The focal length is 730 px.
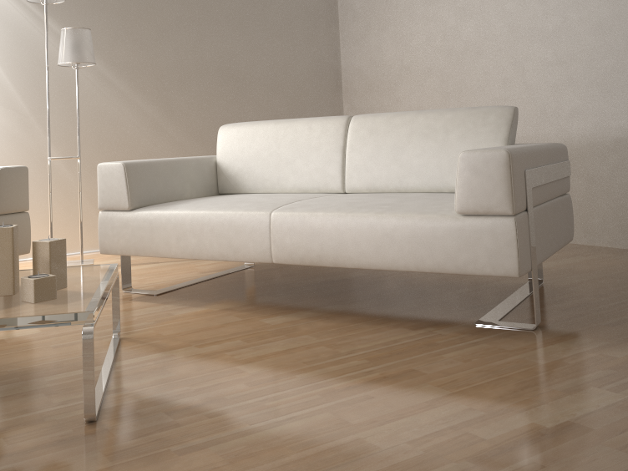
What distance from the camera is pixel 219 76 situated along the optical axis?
16.5 ft

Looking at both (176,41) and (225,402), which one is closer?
(225,402)

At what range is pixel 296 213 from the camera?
2662 millimetres

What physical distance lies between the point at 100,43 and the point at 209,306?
2341 millimetres

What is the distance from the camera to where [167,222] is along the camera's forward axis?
2.95 meters

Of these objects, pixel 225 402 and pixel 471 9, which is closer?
pixel 225 402

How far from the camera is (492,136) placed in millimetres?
2910

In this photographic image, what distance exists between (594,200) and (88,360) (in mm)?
3101

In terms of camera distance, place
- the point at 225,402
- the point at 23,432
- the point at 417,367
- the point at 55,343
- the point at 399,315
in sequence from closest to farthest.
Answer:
1. the point at 23,432
2. the point at 225,402
3. the point at 417,367
4. the point at 55,343
5. the point at 399,315

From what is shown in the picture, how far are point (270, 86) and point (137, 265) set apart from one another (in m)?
1.86

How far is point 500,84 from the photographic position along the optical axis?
4.43 metres

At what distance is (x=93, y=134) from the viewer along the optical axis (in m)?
4.55

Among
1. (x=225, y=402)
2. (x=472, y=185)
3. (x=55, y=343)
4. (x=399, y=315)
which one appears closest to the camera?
(x=225, y=402)

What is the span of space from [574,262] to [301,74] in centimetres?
261

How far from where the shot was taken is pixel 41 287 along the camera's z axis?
1.90 metres

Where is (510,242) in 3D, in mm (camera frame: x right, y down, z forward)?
(595, 16, 2297)

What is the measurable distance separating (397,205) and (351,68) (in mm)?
3186

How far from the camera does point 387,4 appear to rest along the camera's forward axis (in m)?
5.14

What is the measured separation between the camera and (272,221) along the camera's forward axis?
271cm

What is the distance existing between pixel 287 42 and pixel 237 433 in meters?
4.08

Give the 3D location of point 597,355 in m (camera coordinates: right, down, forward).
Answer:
(0.78, 0.32, 2.17)

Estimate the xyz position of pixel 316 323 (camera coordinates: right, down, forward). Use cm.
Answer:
(1, 30, 264)

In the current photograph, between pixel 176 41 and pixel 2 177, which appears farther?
pixel 176 41
